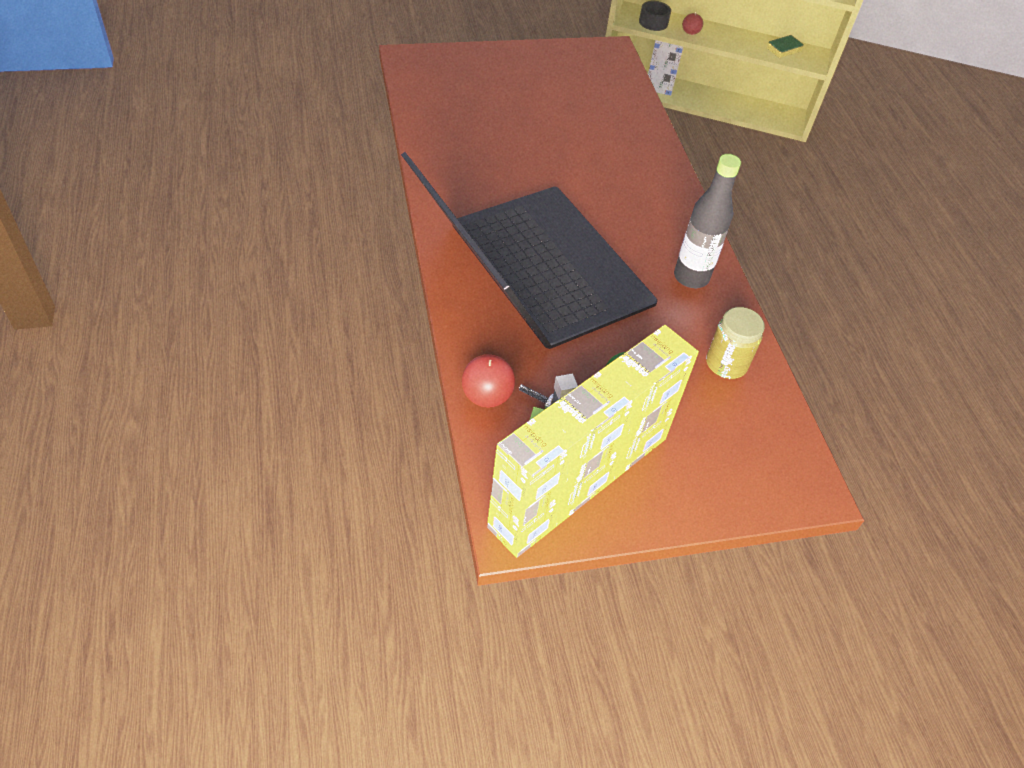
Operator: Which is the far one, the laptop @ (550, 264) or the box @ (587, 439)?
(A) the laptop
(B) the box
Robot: (A) the laptop
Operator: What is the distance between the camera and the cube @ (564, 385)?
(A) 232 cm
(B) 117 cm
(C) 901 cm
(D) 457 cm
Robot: (B) 117 cm
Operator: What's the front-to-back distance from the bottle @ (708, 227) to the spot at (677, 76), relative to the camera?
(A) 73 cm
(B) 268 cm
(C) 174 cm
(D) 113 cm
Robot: (C) 174 cm
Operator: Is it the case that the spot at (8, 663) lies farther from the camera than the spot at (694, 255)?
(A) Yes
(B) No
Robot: (A) Yes
